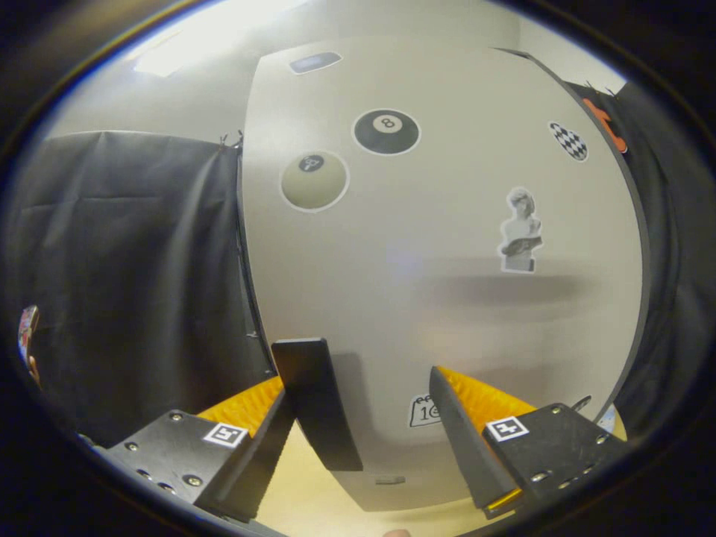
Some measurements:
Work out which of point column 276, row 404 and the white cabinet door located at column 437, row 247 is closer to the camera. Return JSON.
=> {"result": "point column 276, row 404"}
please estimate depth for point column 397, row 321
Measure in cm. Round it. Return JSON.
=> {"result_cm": 13}
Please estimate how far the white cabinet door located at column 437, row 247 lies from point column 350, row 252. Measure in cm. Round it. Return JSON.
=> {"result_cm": 5}
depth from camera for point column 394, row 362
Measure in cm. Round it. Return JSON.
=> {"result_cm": 13}
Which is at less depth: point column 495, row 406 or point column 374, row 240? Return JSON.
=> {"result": "point column 495, row 406"}
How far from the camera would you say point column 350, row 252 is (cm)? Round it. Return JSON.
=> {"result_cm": 13}
